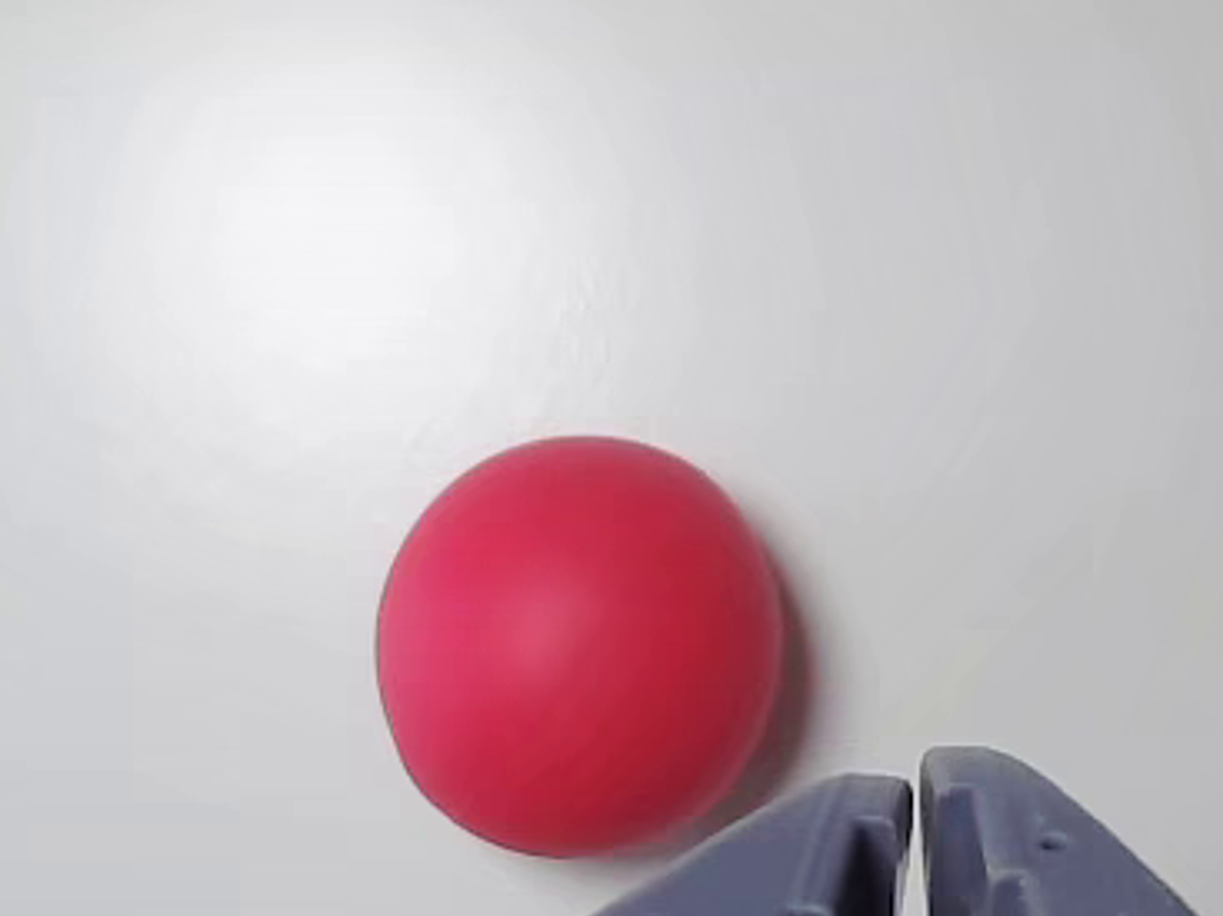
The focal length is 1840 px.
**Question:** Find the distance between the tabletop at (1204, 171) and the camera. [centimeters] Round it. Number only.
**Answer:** 31

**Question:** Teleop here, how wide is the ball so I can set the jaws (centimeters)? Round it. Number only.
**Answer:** 6

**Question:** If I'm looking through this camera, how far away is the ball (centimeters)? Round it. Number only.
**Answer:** 23

